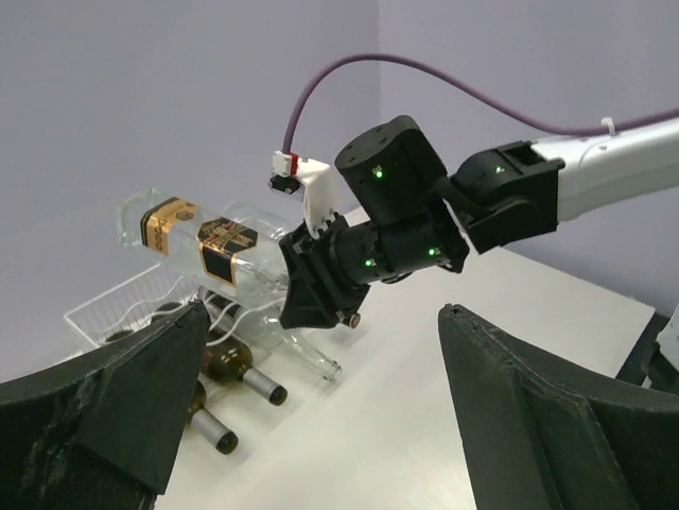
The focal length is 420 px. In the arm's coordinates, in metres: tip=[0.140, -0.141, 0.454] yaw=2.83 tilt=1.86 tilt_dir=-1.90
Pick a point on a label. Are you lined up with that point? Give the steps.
Label: at (225, 238)
Where the gripper would land if lowered vertically: below the picture
Error right in the picture ≈ -0.124 m
Error up in the picture ≈ 0.270 m
Picture right, in the arm's axes = (cos(yaw), sin(yaw)) = (cos(2.83), sin(2.83)) = (-0.952, 0.307)
Picture up, in the arm's axes = (-sin(yaw), cos(yaw)) = (-0.307, -0.952)
Move = error right * picture right + error up * picture up = -0.124 * (-0.952, 0.307) + 0.270 * (-0.307, -0.952) = (0.035, -0.295) m
Goal = tip + move = (0.140, -0.141) + (0.035, -0.295) = (0.175, -0.436) m
Distance to move = sqrt(0.035^2 + (-0.295)^2) = 0.297 m
Lined up (within 0.02 m)? 0.297 >= 0.02, so no
